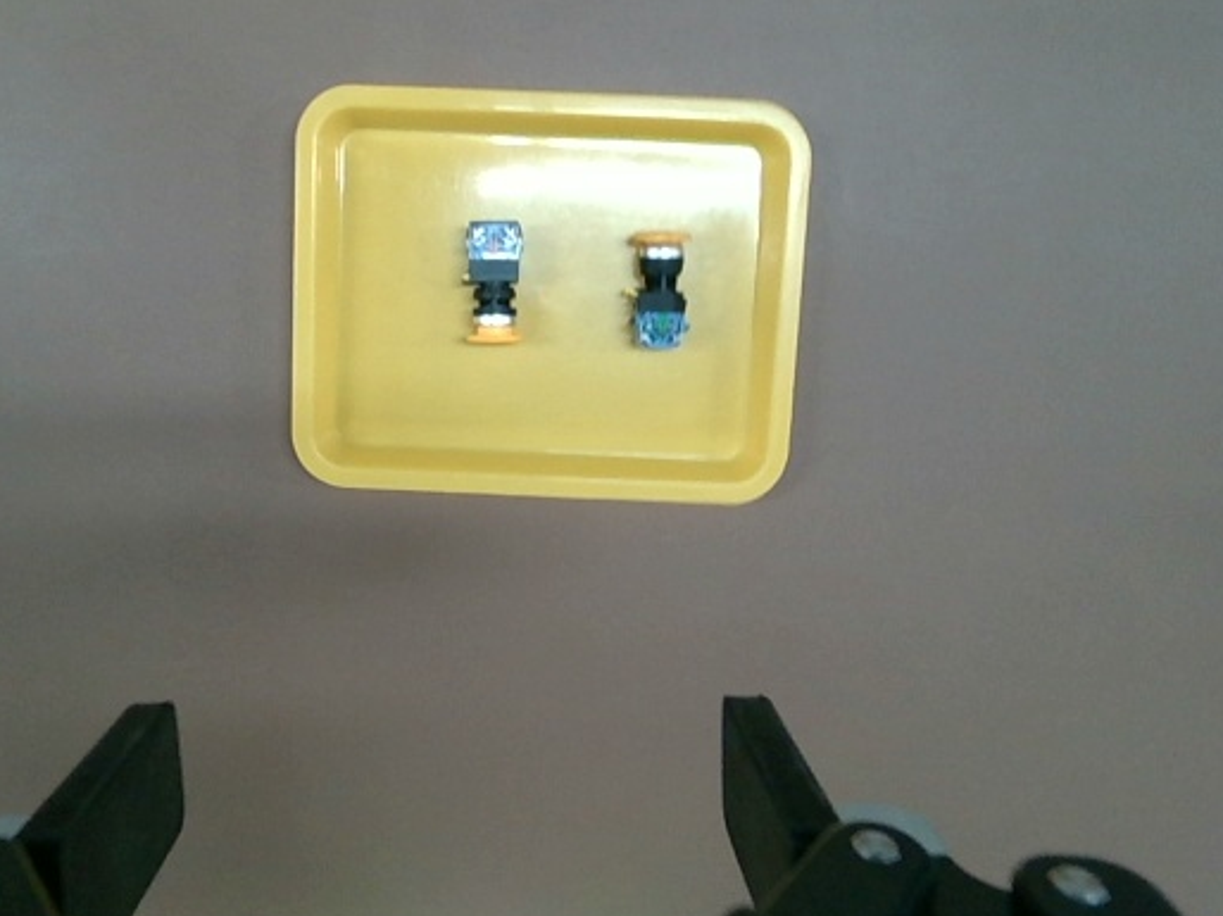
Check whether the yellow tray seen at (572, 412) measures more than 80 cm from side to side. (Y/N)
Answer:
N
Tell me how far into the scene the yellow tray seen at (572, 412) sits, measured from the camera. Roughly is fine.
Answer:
64 cm
